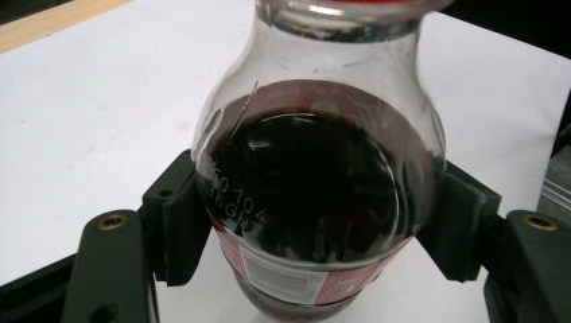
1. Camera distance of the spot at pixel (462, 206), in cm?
That's 8.1 centimetres.
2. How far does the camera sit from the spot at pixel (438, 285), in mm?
About 194 millimetres.
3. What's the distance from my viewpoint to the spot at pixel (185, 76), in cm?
Approximately 29.9 centimetres.
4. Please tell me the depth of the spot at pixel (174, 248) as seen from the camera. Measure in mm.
About 78 millimetres from the camera.
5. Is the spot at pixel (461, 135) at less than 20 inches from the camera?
yes
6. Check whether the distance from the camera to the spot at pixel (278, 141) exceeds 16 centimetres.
no
